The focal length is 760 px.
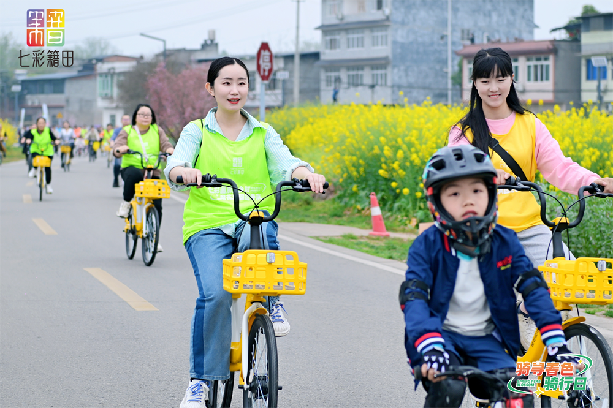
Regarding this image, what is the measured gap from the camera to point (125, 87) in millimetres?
58281

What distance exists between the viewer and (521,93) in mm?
54781

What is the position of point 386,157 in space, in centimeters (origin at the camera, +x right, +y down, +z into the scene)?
(153, -90, 1458)

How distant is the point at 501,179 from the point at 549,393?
1.04m

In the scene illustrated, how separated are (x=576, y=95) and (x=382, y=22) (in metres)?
17.0

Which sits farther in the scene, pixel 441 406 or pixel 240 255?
pixel 240 255

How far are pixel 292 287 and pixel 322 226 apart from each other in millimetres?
10116

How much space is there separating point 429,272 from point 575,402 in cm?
119

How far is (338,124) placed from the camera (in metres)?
17.7

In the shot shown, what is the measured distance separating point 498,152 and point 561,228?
60 centimetres

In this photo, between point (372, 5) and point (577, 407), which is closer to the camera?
point (577, 407)

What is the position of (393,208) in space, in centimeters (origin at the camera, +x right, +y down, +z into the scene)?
(159, 8, 1386)

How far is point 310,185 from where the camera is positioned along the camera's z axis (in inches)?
154

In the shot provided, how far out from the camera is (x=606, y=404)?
11.4ft

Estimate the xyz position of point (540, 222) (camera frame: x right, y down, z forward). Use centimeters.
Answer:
(127, 10, 414)

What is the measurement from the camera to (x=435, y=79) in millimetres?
66750

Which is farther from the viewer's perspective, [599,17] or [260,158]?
[599,17]

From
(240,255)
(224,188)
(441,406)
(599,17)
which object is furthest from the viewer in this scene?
(599,17)

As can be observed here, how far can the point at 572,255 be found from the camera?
374 centimetres

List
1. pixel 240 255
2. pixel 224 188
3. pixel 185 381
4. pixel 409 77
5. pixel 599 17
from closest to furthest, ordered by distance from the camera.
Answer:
pixel 240 255, pixel 224 188, pixel 185 381, pixel 599 17, pixel 409 77

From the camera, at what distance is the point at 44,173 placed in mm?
18359

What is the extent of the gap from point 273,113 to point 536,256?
25409 mm

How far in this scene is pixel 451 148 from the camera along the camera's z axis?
2822 millimetres
